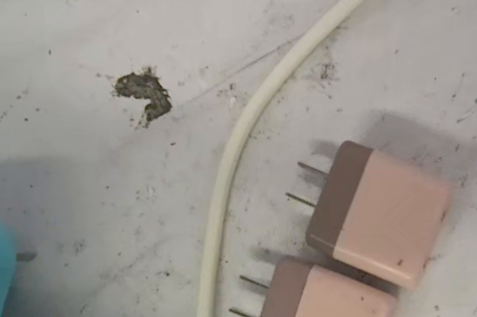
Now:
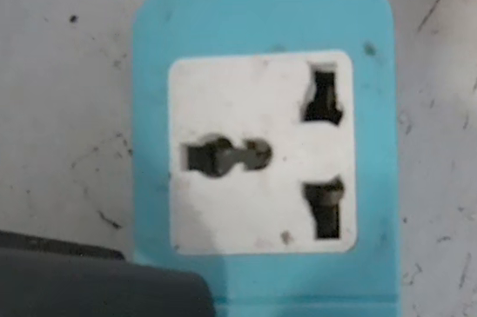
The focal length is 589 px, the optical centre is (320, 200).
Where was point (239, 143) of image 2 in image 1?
out of view
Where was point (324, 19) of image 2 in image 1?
out of view
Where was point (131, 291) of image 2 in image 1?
out of view
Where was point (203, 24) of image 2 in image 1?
out of view
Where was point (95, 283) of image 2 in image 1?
out of view
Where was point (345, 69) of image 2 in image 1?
out of view
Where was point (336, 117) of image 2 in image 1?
out of view
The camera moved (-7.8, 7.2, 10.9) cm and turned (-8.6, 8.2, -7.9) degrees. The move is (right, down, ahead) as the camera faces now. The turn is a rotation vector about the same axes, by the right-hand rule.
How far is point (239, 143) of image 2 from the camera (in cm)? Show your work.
In image 1: out of view, so can't triangulate
Estimated depth: about 10.7 cm
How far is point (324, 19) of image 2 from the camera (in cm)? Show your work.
In image 1: out of view, so can't triangulate
Estimated depth: about 10.6 cm
